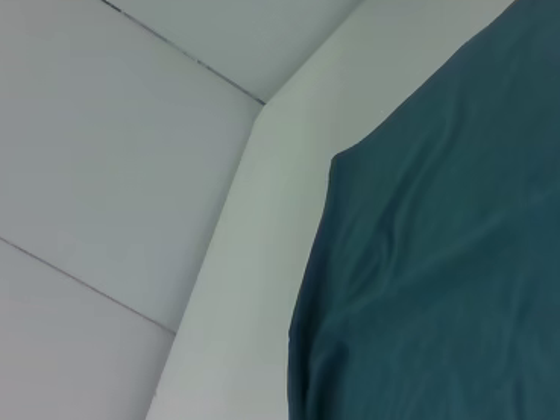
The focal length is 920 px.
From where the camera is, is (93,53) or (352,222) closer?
(352,222)

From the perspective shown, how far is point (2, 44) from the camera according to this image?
1111 mm

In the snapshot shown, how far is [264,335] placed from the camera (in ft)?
2.653

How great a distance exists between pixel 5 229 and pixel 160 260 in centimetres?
19.0

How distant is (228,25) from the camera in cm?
118.8

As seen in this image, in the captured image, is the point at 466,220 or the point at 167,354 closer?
the point at 466,220

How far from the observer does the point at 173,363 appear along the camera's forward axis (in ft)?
3.356

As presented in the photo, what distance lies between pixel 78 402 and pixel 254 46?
50.8cm

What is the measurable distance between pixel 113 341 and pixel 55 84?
33.0 centimetres

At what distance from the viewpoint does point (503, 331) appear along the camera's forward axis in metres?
0.490

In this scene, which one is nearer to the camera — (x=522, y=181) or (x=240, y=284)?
(x=522, y=181)

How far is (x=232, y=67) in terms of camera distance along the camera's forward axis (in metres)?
1.250

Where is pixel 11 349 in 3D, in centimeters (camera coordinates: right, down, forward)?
(-28.7, 14.9, 98.6)

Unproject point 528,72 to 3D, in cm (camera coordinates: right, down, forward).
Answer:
(16.6, -9.3, 61.8)

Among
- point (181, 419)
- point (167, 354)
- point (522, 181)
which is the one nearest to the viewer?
point (522, 181)

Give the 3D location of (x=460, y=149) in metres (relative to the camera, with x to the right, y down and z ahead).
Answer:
(0.127, -0.043, 0.649)

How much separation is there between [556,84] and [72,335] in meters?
0.643

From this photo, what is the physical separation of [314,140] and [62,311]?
0.342 meters

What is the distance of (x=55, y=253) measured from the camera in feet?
3.463

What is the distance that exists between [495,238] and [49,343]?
61.3 cm

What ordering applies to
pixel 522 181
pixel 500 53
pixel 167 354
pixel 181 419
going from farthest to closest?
pixel 167 354
pixel 181 419
pixel 500 53
pixel 522 181

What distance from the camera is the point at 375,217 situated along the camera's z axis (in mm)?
718

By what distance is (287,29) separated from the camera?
3.848ft
